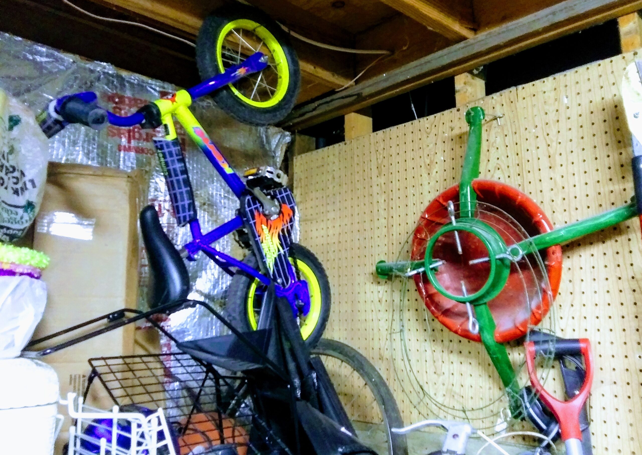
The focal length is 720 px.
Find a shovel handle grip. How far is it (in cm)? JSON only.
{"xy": [572, 403], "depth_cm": 150.4}
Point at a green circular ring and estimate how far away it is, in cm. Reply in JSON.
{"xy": [432, 272], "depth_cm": 173.5}
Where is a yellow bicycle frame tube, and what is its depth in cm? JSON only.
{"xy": [196, 135], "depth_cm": 183.3}
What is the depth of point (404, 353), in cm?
192.0
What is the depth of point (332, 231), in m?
2.182
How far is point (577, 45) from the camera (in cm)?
186.3
